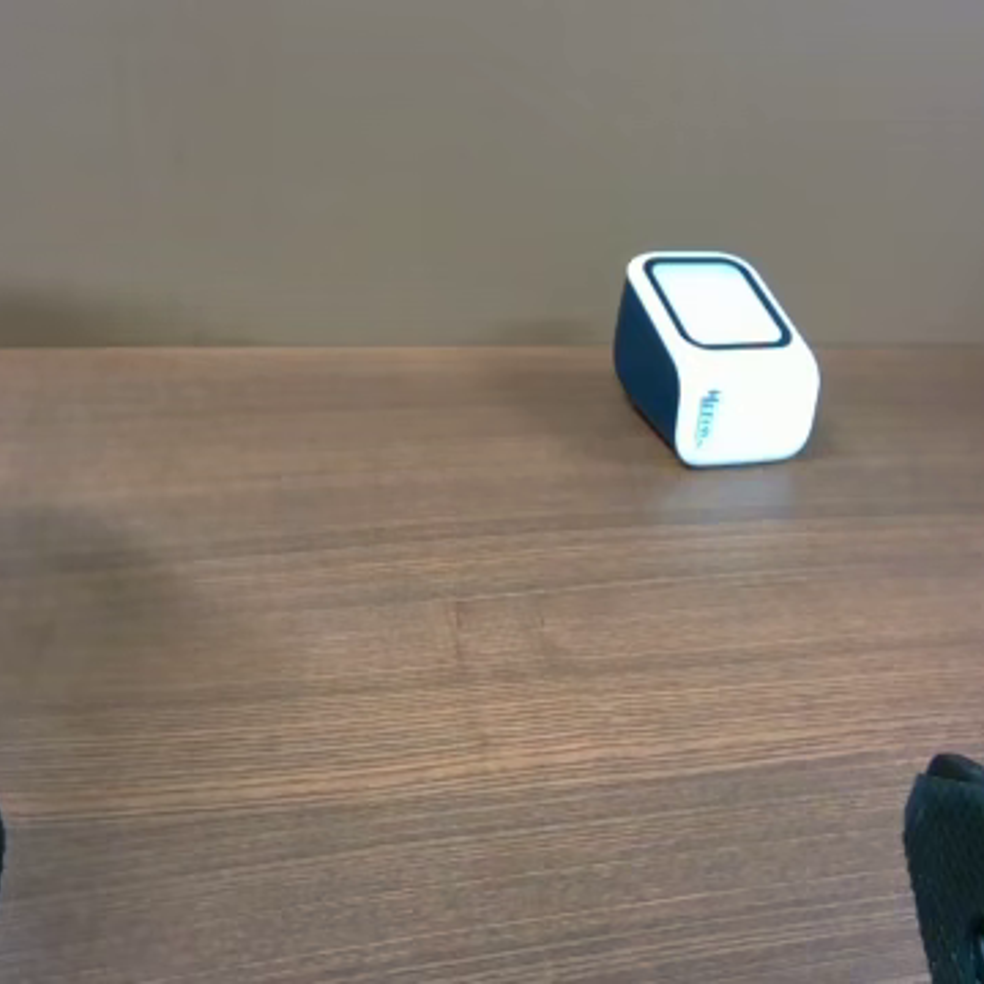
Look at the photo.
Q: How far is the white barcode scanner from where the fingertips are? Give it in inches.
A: approx. 16.6 in
